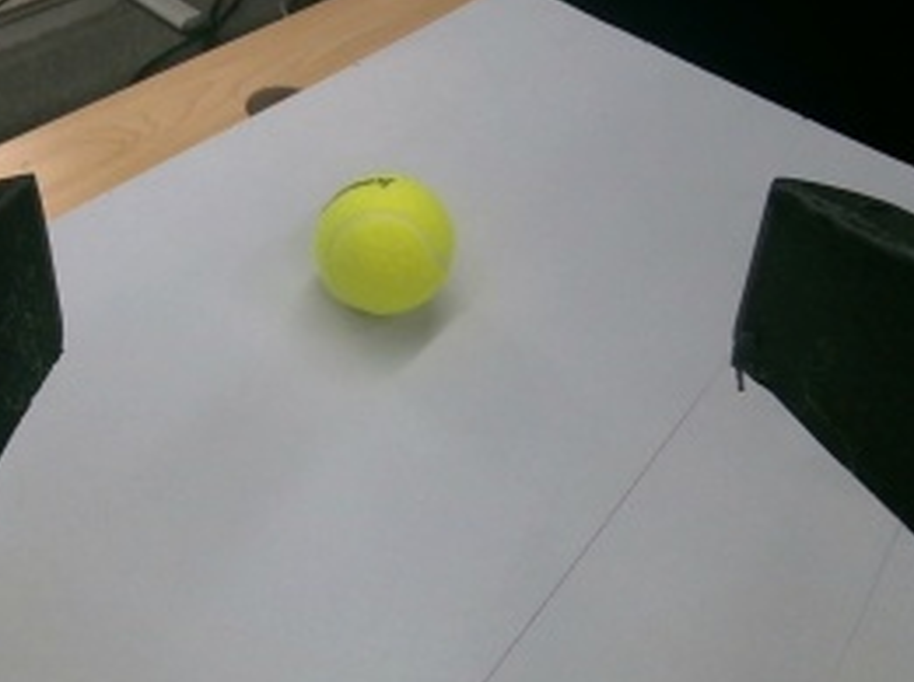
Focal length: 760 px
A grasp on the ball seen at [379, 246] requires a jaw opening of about 0.064 meters.
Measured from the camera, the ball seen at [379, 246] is 0.333 meters away.
